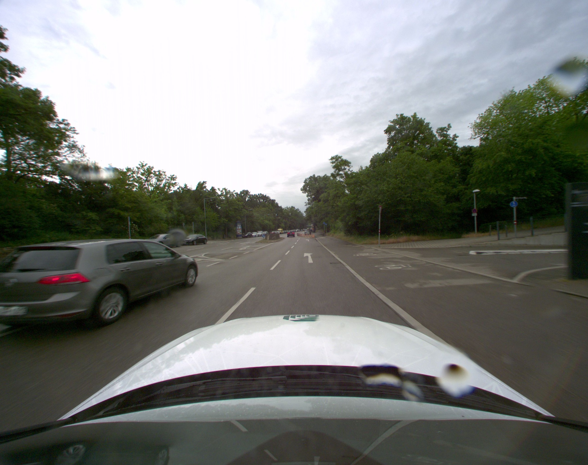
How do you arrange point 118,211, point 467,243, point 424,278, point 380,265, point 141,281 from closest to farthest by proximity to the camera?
1. point 141,281
2. point 424,278
3. point 380,265
4. point 467,243
5. point 118,211

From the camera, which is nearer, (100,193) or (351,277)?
(351,277)

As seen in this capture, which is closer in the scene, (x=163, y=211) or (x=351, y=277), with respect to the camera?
(x=351, y=277)

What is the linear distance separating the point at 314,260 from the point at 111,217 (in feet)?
85.9

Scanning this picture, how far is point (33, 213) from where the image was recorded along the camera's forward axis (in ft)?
57.4

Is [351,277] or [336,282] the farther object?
[351,277]

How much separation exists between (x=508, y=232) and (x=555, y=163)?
28.3 ft

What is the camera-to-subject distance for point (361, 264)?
31.2 ft

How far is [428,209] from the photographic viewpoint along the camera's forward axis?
71.6 feet

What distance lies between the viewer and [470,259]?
29.9 feet

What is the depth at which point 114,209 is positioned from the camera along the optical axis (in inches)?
980

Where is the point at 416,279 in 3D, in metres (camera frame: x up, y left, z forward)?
(-1.35, -3.38, 6.27)

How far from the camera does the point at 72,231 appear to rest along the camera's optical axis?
2243 cm

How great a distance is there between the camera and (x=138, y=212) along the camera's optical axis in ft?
101

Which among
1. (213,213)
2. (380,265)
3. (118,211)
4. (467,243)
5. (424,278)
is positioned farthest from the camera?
(213,213)

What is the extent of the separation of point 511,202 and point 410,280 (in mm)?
15639

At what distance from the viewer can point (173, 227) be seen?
129ft

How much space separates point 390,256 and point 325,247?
9.64m

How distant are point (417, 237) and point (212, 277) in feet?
61.4

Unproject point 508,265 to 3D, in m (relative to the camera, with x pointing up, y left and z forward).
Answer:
(-1.16, -7.19, 7.53)

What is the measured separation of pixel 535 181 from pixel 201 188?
5382 cm

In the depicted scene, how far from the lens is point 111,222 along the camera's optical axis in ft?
79.3

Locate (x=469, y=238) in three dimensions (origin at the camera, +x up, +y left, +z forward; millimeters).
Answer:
(-555, -14164, 18175)
